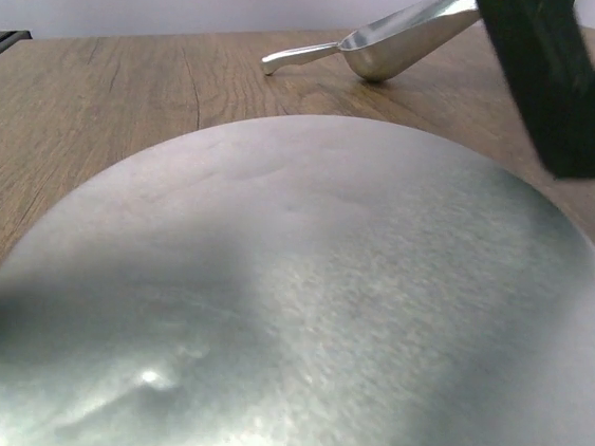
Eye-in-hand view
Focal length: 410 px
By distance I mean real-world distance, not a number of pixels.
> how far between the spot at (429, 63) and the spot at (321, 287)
Roughly 0.391 m
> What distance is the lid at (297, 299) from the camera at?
Roughly 0.052 m
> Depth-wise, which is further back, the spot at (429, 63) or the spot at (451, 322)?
The spot at (429, 63)
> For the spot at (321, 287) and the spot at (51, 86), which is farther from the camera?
The spot at (51, 86)
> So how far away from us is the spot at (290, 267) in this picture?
Roughly 0.056 m
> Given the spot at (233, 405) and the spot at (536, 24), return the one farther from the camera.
The spot at (536, 24)
